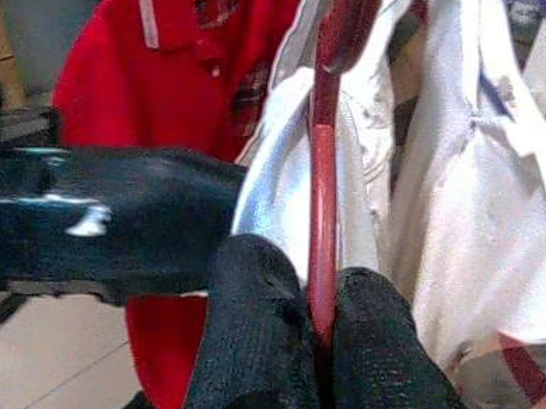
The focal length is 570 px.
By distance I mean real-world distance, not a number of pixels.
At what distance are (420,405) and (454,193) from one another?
0.384 metres

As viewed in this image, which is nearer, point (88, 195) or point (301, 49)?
point (88, 195)

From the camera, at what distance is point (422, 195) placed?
1.539 ft

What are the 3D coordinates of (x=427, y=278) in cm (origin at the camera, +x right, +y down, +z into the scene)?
(11.9, 5.7, 43.7)

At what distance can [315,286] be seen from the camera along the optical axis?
0.085 meters

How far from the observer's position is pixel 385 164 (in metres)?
0.402

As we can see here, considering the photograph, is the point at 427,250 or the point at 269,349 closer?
the point at 269,349

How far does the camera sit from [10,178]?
10.9 cm

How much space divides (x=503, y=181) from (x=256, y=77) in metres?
0.282

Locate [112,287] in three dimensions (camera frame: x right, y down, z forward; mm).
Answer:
(-31, 16, 110)

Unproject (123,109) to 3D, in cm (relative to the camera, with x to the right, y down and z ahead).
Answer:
(-12.2, -7.7, 46.3)

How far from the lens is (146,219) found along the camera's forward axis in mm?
107

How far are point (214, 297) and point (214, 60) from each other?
492mm

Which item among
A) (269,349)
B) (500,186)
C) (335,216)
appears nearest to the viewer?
(269,349)

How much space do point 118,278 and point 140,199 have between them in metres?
0.016

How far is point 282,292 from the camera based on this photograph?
0.081 m

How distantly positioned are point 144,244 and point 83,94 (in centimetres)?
37.2

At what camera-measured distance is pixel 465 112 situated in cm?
43.7

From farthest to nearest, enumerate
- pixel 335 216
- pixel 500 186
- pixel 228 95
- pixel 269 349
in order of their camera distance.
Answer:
pixel 228 95, pixel 500 186, pixel 335 216, pixel 269 349

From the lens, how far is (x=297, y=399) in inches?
2.42

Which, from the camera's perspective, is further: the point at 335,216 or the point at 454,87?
the point at 454,87

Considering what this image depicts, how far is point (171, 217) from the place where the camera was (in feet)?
0.357

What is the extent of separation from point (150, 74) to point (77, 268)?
0.413m
